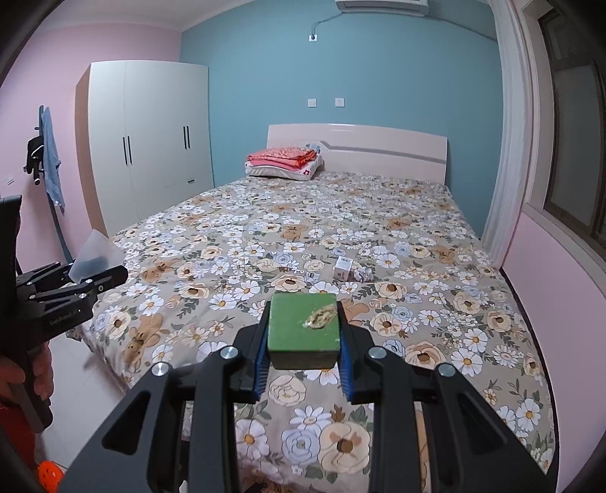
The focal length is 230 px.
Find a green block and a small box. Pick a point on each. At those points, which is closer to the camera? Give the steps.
Green block: at (303, 330), depth ≈ 9.3 cm
Small box: at (343, 268), depth ≈ 62.2 cm
Comparison: 9.3 < 62.2
Closer to the camera: green block
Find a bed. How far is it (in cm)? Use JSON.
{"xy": [492, 341], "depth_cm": 38.4}
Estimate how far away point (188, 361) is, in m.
0.385
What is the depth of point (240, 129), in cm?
225.4
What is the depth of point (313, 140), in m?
2.015
